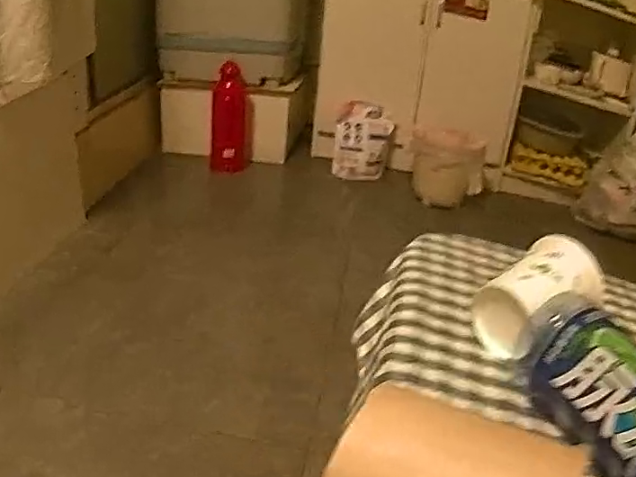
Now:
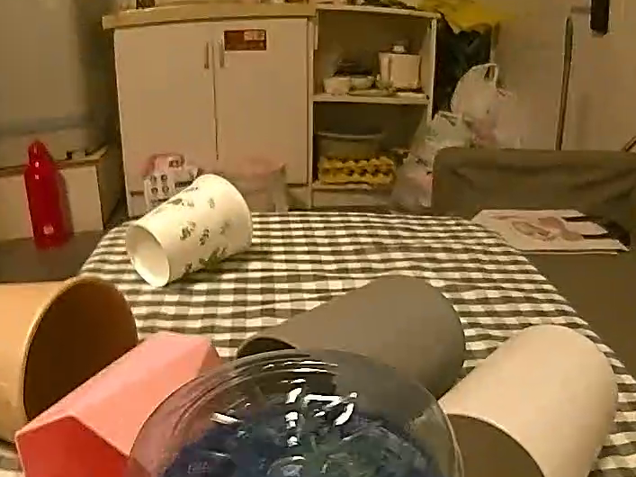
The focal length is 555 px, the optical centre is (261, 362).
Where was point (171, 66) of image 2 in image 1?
[385, 14]
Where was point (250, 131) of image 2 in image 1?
[453, 100]
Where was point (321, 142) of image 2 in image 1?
[521, 128]
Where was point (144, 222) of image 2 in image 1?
[507, 285]
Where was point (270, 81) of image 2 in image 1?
[483, 54]
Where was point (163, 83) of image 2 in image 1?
[372, 29]
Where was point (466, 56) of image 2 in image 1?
out of view
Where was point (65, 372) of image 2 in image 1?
out of view
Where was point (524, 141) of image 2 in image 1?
out of view
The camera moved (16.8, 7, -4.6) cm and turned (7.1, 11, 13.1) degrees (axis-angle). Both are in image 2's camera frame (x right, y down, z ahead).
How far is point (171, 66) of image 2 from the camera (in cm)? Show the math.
Match in image 1: (385, 14)
Lens distortion: too large to triangulate
Depth: about 175.2 cm
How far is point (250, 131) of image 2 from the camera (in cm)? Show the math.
Match in image 1: (453, 100)
Lens distortion: too large to triangulate
Depth: about 190.1 cm
